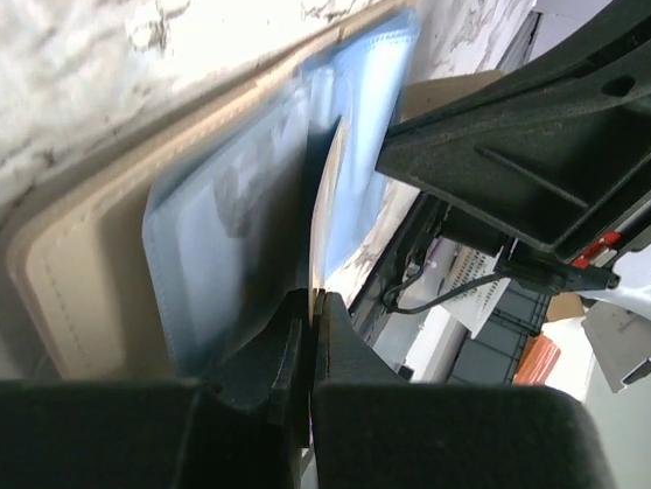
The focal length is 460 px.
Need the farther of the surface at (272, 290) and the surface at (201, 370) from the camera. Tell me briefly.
It's the surface at (272, 290).

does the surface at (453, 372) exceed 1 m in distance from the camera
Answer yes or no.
yes

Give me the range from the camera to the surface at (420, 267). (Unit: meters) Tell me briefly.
The depth is 0.395 m.

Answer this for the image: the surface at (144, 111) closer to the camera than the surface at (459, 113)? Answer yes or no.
yes

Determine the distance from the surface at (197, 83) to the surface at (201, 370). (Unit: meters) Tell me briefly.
Best guess: 0.061 m.

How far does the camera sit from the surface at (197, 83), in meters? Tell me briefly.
0.088 m or so.

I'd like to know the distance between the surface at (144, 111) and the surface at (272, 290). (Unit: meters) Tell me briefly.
Just about 0.068 m.

